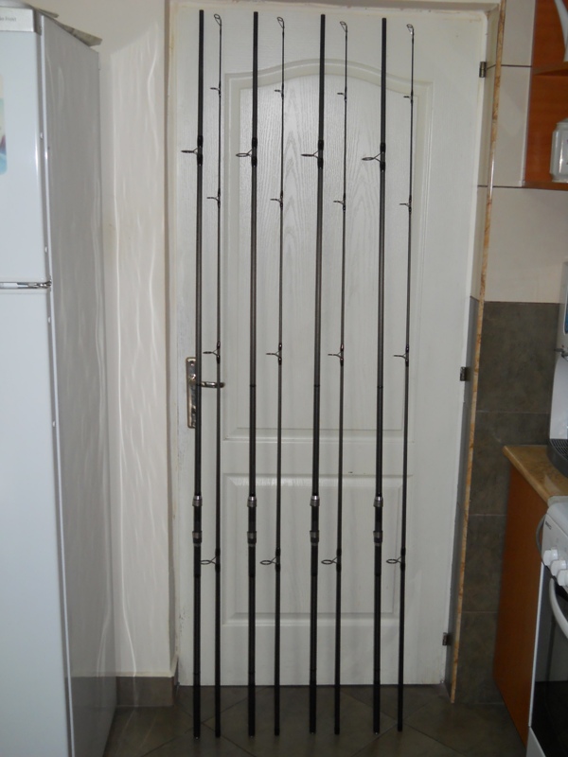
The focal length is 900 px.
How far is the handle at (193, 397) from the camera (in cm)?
262.3
